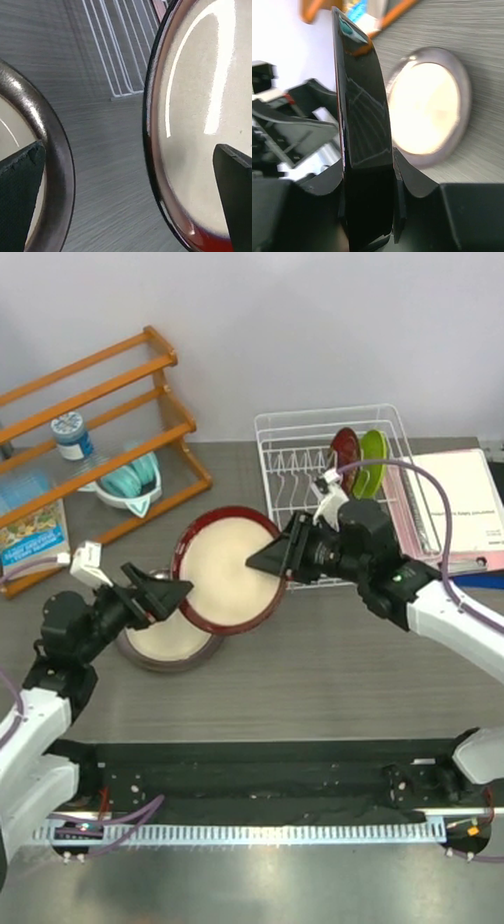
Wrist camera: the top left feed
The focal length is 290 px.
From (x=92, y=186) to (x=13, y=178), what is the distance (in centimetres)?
24.1

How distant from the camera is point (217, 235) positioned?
0.169 meters

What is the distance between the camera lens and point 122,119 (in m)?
0.422

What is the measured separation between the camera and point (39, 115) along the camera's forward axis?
28.0 cm

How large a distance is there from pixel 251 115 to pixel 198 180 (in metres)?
0.061

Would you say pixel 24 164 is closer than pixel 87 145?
Yes

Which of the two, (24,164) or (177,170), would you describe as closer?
(24,164)

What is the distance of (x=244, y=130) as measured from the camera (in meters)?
0.186

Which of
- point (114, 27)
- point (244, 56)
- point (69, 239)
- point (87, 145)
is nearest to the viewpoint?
point (244, 56)

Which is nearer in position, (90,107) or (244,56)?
(244,56)

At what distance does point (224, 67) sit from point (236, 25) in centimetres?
2.6

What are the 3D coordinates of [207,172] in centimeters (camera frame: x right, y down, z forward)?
(4.7, 2.7, 16.7)

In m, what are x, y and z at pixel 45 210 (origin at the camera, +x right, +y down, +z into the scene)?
(-0.072, 0.075, 0.267)

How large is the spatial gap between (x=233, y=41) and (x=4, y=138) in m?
0.216

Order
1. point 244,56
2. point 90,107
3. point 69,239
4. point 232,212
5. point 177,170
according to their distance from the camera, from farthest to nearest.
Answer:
point 90,107, point 69,239, point 244,56, point 177,170, point 232,212

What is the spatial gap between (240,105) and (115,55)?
304 mm

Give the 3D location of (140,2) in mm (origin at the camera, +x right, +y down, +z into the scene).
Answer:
(16, -139, 321)

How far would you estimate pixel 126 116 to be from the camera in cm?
43.0

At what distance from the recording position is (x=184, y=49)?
0.150m

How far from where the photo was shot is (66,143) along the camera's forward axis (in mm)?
287

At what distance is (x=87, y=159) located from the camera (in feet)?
1.150

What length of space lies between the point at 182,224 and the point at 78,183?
0.200 m

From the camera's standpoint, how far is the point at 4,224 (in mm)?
102
